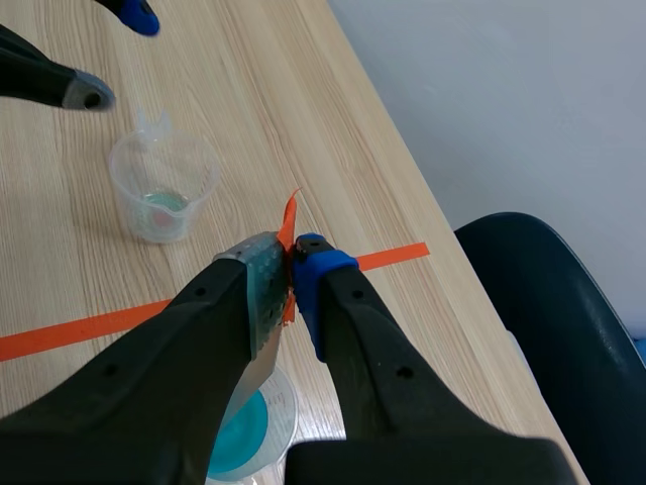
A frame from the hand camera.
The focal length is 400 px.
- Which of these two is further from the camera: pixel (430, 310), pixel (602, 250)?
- Pixel (602, 250)
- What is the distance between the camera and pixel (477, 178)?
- About 44.8 inches
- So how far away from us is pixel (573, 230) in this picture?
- About 47.9 inches
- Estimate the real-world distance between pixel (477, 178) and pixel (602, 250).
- About 20.1 inches
